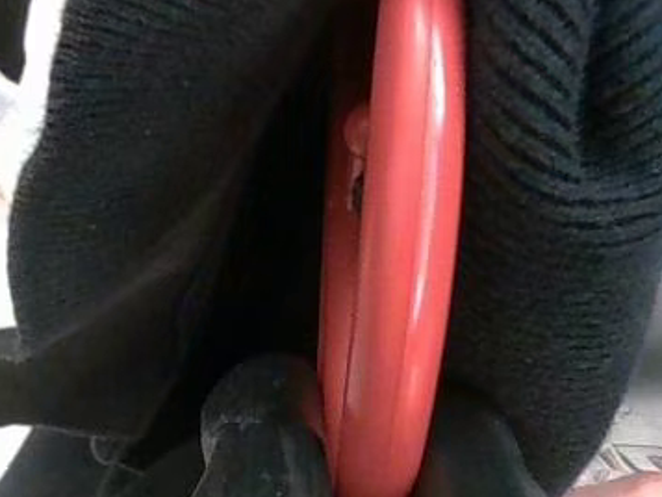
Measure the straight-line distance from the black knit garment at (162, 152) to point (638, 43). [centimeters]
5 centimeters.
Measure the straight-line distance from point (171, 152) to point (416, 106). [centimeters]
3 centimeters.
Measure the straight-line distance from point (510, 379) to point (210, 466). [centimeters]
3 centimeters.
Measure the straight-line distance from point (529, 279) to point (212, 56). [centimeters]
4 centimeters.
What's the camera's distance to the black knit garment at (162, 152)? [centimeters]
8 centimeters.
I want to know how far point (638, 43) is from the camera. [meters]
0.07 meters.
